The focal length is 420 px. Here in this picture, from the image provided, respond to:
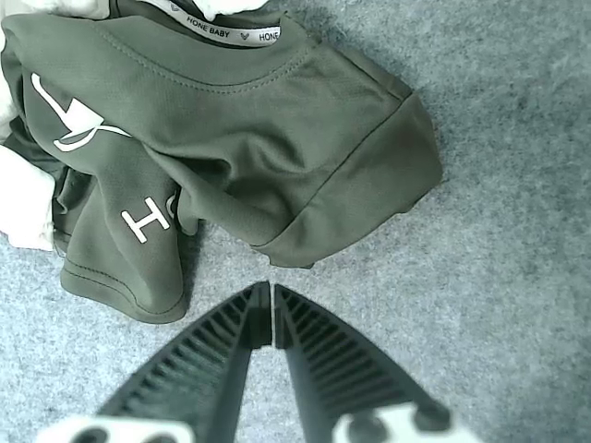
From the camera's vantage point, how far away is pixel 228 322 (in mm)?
113

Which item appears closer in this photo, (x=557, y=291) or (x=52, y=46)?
(x=52, y=46)

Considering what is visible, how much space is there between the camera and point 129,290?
25.3 cm

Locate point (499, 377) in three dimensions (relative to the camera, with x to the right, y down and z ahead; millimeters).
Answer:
(112, 84, 228)

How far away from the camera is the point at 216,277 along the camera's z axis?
260mm

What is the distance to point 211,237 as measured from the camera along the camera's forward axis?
0.258 m

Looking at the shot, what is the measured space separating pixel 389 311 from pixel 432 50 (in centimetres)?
14.4

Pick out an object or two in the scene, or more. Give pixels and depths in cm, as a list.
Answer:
- green shirt (239, 138): 20.4 cm

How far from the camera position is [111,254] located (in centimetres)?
24.7

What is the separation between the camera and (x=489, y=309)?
227 millimetres

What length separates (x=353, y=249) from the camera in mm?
239

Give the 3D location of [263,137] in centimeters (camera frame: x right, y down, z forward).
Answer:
(-1.5, -4.3, 20.9)

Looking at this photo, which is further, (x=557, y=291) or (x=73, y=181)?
(x=73, y=181)

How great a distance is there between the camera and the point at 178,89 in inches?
7.95

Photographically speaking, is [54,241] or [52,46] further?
[54,241]

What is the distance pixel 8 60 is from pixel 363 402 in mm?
259

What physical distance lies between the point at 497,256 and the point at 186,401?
19.2 cm

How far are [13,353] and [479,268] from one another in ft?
1.043
